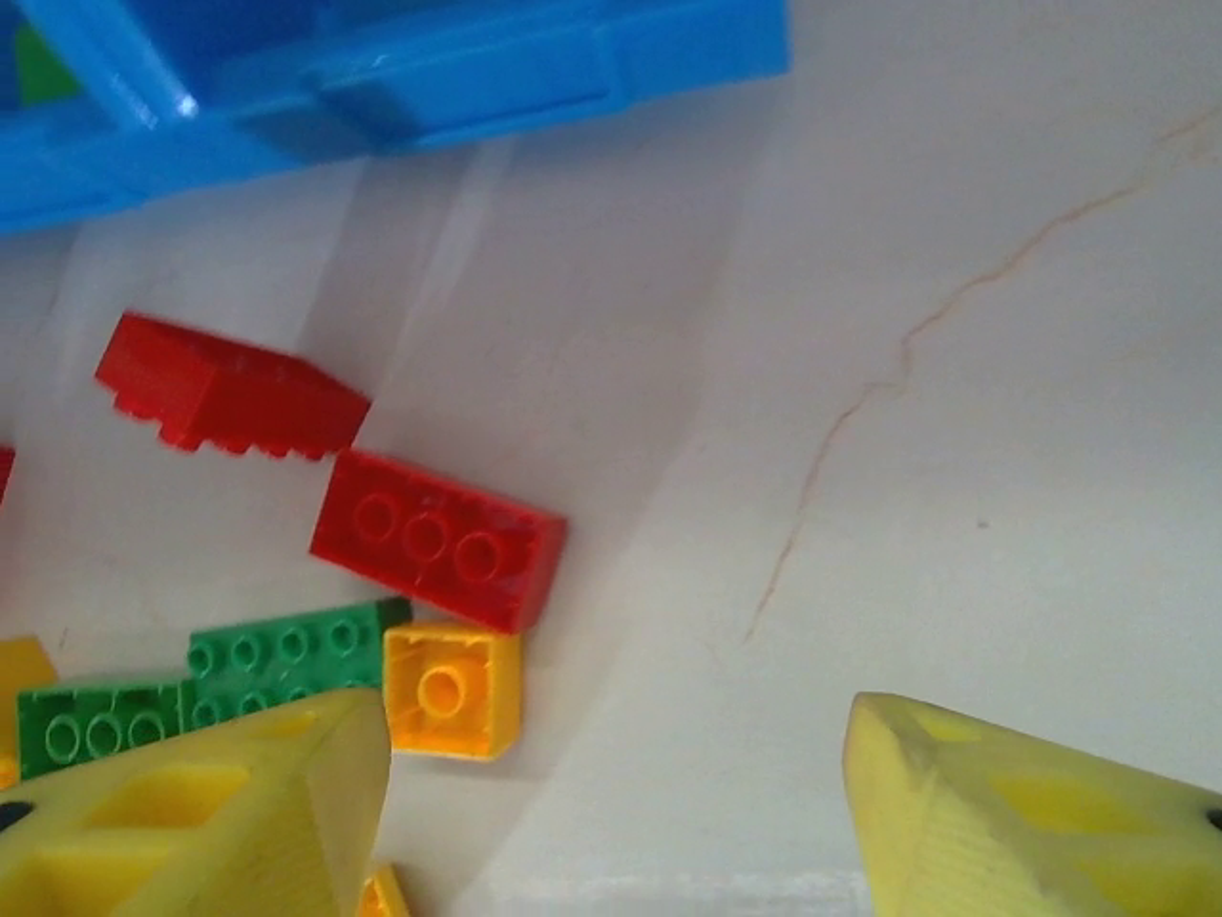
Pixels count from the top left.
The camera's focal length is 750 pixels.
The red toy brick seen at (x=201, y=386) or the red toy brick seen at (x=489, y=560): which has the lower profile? red toy brick seen at (x=489, y=560)
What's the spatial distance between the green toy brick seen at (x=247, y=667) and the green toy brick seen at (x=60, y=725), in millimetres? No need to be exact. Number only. 75
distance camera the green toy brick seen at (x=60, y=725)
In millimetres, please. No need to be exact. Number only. 228
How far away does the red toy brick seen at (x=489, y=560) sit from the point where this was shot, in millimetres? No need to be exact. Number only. 199
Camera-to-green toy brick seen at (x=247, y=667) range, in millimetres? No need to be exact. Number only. 206
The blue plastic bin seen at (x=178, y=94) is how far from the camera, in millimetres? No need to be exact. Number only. 179
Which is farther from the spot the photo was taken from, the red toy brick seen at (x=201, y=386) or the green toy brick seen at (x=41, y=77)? green toy brick
